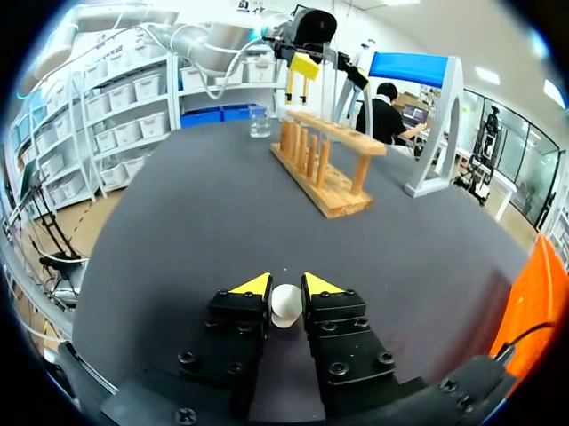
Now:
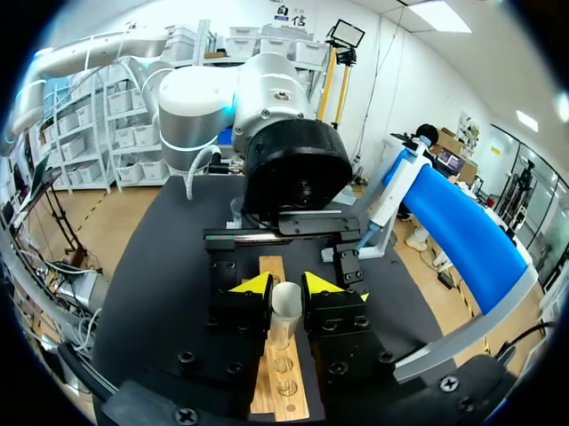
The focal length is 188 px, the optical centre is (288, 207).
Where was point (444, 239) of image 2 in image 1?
[399, 73]
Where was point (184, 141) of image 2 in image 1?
[228, 45]
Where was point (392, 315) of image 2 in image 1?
[398, 164]
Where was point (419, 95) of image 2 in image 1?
hidden
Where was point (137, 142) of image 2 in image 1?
[118, 142]
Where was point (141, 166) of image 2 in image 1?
[124, 165]
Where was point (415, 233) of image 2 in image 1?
hidden
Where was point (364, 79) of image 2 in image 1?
hidden
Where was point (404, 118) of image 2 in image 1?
hidden
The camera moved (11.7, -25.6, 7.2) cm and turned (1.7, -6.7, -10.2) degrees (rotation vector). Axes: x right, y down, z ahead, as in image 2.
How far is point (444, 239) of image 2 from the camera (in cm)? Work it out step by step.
In image 1: (399, 73)
Lens distortion: too large to triangulate
Estimated depth ~ 16.1 cm
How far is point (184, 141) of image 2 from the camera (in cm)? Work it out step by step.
In image 1: (228, 45)
Lens distortion: too large to triangulate
Estimated depth ~ 21.8 cm
